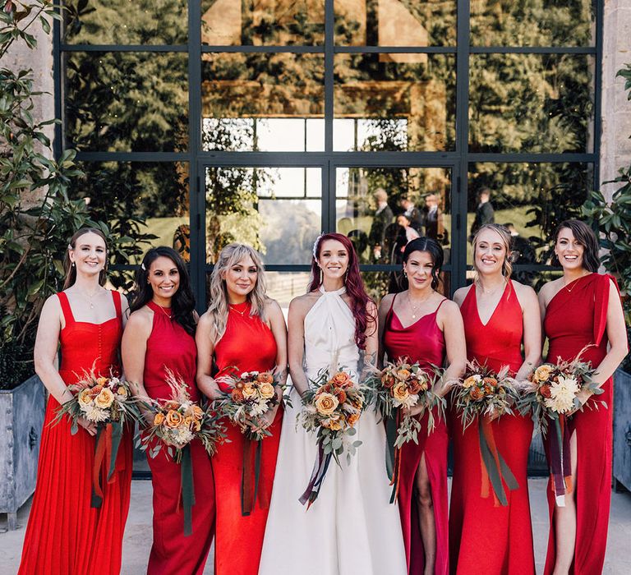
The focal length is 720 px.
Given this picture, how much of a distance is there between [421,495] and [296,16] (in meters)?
4.07

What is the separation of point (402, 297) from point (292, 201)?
7.43ft

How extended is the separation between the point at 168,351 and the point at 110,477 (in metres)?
0.71

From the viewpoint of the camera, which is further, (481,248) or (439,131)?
(439,131)

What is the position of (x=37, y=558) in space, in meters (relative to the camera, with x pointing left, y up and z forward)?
(1.44, -1.41, 3.75)

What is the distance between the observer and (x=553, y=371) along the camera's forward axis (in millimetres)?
3639

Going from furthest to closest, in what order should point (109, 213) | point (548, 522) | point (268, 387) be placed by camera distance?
point (109, 213) → point (548, 522) → point (268, 387)

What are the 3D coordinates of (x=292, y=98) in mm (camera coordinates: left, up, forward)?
(190, 1593, 6090)

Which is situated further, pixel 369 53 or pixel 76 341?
pixel 369 53

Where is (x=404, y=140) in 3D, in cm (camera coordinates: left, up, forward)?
(-75, 124, 610)

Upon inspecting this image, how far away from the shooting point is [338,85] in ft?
19.9

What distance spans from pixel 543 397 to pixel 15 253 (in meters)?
3.85

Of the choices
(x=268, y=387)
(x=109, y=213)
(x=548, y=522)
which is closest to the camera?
(x=268, y=387)

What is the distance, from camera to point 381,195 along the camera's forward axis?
612 centimetres

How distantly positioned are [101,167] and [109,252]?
36.8 inches

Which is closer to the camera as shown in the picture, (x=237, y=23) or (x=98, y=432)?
(x=98, y=432)

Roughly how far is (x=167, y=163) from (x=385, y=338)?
2919 mm

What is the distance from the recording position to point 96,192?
6.00 meters

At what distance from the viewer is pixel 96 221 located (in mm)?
6035

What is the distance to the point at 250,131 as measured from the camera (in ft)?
20.0

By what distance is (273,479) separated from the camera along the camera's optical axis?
392 cm

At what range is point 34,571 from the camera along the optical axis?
3.75 metres

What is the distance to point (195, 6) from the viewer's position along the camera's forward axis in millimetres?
5965
